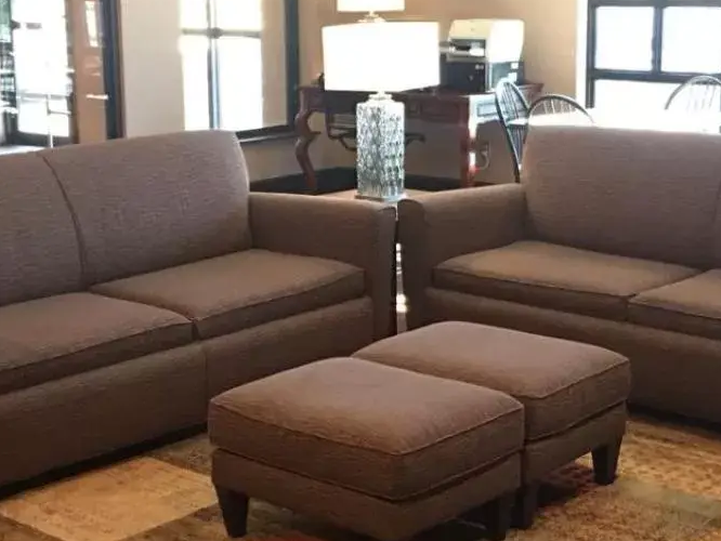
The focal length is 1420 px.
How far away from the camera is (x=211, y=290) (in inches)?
174

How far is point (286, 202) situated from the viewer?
499 centimetres

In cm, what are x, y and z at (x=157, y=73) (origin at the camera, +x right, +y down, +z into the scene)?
(-114, -111, 796)

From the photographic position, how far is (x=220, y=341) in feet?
14.1

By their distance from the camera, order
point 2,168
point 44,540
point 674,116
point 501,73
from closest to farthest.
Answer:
1. point 44,540
2. point 2,168
3. point 674,116
4. point 501,73

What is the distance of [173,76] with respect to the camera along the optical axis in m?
8.07

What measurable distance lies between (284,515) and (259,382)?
40 cm

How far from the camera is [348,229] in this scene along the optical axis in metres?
4.77

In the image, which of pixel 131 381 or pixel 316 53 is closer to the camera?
pixel 131 381

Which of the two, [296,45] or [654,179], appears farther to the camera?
[296,45]

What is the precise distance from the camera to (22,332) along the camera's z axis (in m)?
3.92

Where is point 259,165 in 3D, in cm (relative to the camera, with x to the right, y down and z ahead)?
(-63, -66, 880)

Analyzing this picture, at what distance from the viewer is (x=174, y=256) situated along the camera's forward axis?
15.7 feet

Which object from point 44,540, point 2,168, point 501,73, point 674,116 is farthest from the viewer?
point 501,73

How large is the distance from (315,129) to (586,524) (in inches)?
221

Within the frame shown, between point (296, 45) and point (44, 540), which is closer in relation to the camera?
point (44, 540)

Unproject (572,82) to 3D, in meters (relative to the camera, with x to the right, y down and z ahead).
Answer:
(1.19, -1.06, 7.98)

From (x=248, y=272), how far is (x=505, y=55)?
11.9ft

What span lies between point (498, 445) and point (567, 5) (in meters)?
4.98

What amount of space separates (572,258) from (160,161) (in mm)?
1449

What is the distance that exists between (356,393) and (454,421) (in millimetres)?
266

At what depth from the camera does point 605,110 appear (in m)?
7.85

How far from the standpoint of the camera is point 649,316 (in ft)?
14.3
